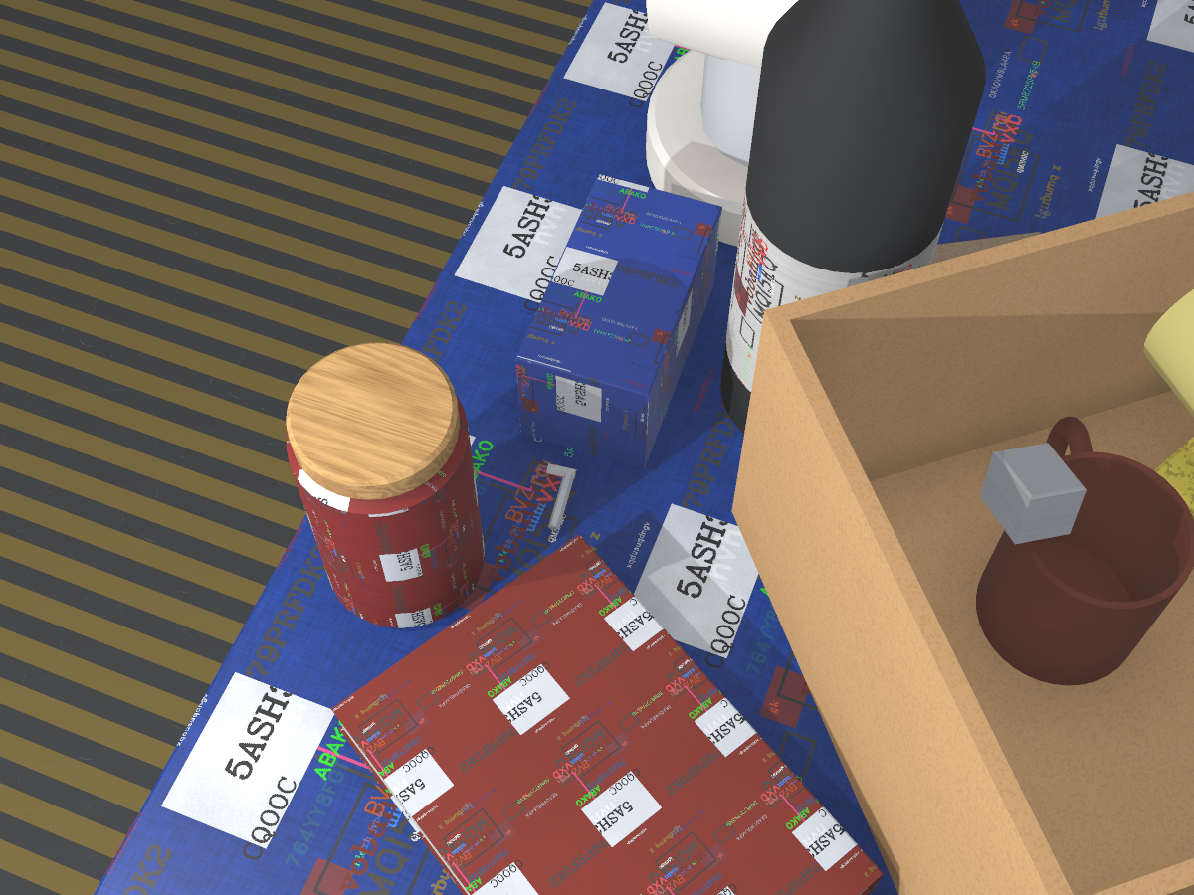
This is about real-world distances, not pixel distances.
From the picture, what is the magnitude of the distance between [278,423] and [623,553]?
2.868 feet

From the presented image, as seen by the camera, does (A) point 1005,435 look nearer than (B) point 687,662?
No

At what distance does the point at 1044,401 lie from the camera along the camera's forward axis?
2.472 ft

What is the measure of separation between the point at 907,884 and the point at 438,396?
0.941 ft

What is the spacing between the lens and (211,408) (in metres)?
1.558

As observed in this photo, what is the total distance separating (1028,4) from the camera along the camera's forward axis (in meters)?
0.946

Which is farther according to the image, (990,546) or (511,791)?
(990,546)

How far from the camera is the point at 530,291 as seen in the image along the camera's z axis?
32.67 inches

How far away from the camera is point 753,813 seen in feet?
2.145

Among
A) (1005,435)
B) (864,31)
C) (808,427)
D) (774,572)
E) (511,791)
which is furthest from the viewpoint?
(1005,435)

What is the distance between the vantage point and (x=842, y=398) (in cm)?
68.2

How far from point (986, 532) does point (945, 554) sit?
0.081ft

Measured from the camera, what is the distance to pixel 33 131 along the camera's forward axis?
69.05 inches

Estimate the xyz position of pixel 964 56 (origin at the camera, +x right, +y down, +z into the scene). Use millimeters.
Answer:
(139, -148, 574)

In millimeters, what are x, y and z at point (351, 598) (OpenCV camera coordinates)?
(-114, 70, 706)

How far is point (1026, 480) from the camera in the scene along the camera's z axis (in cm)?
62.7

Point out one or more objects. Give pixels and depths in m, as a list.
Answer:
- hex key [561,494]: 0.759 m
- box [618,320]: 0.734 m

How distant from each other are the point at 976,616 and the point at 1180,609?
0.099m
